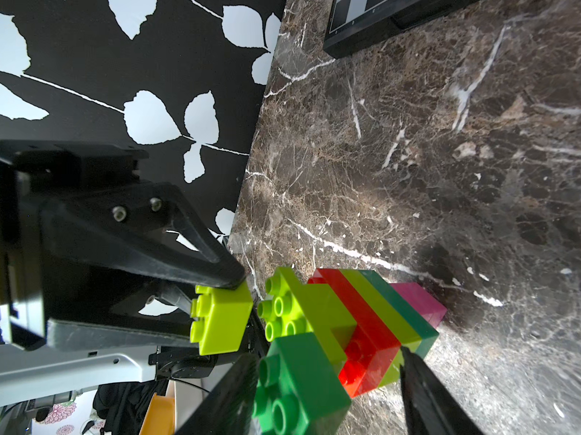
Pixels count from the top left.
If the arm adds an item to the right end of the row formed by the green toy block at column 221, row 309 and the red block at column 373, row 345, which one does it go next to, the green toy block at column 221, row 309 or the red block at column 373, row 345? The red block
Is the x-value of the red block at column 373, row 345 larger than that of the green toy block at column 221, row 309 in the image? Yes
